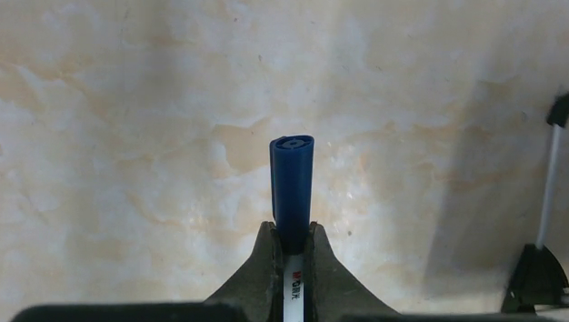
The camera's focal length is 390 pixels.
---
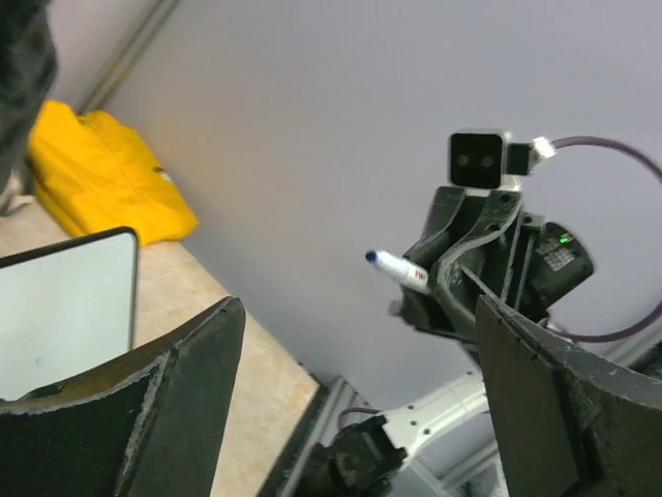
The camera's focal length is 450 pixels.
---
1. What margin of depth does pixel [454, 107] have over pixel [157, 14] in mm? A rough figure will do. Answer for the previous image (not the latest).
Approx. 39 millimetres.
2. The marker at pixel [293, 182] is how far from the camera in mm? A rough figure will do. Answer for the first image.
Approx. 111 millimetres.
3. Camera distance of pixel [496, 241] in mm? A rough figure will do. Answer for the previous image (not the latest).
Approx. 260 millimetres.
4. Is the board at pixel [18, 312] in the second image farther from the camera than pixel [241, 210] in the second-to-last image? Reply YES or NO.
YES.
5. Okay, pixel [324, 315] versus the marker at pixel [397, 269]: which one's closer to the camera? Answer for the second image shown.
The marker at pixel [397, 269].
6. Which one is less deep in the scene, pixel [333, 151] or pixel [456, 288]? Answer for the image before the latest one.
Pixel [333, 151].
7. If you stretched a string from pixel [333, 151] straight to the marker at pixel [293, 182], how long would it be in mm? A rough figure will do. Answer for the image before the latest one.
Approx. 112 millimetres.
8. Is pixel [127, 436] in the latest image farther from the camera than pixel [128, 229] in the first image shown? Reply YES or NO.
NO.
